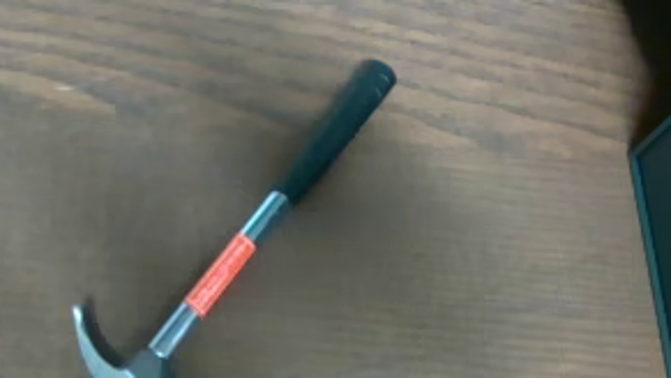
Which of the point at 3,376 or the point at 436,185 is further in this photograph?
the point at 436,185

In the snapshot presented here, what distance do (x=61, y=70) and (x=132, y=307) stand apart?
0.112 meters

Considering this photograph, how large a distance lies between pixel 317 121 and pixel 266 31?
5.2cm

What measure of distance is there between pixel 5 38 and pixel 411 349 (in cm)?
22.0

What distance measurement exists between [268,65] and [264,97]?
0.057 ft

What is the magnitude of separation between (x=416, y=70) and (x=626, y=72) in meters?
0.109

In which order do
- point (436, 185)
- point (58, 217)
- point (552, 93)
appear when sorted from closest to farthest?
point (58, 217) < point (436, 185) < point (552, 93)

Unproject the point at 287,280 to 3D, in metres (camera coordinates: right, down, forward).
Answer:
(-0.020, 0.037, 0.303)

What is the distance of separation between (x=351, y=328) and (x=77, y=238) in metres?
0.115

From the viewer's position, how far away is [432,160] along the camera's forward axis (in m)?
0.336

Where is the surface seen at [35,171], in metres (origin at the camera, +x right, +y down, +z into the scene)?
(-0.122, -0.007, 0.306)

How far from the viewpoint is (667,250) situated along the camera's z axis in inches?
12.59

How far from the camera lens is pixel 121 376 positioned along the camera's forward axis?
26.5cm

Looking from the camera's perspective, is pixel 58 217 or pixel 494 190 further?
pixel 494 190

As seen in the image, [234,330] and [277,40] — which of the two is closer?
[234,330]

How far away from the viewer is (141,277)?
0.295 metres

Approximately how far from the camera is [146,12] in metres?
0.345

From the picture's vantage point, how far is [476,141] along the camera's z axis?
344 millimetres

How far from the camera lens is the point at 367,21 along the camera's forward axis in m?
0.362

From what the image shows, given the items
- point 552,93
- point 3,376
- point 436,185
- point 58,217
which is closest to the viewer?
point 3,376

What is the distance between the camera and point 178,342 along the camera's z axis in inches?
10.88

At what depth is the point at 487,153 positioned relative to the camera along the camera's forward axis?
0.342 metres

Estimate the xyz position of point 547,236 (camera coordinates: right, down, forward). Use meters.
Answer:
(0.094, 0.021, 0.329)
